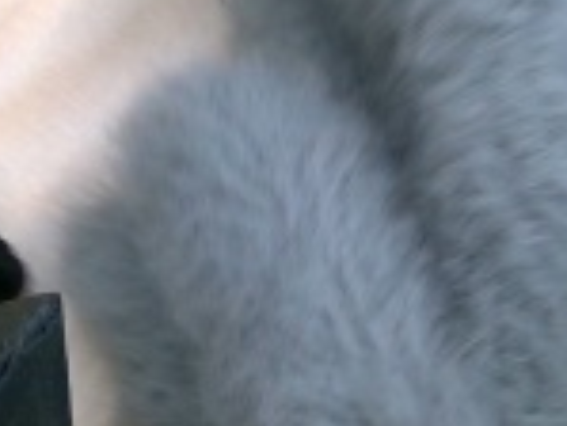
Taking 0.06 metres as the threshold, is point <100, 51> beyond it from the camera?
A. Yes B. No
A
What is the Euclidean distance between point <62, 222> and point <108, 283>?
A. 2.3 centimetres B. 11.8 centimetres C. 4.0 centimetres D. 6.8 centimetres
A
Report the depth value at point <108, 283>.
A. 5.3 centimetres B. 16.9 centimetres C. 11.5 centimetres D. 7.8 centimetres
C
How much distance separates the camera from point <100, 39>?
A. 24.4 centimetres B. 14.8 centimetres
B
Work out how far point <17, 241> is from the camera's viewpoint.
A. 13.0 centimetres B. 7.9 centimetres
A
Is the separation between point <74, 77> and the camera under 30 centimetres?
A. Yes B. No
A
